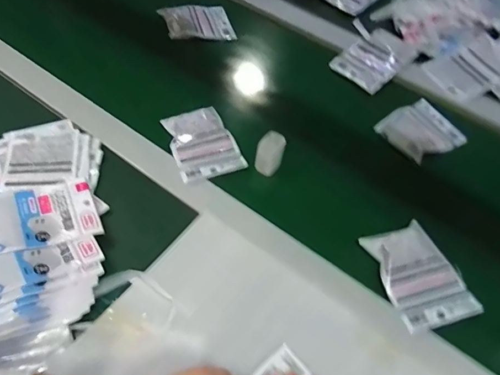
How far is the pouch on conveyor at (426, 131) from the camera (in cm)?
67.9
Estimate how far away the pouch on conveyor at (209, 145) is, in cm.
63.5
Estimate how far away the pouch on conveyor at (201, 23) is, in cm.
80.9
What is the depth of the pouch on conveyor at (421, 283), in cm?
52.9
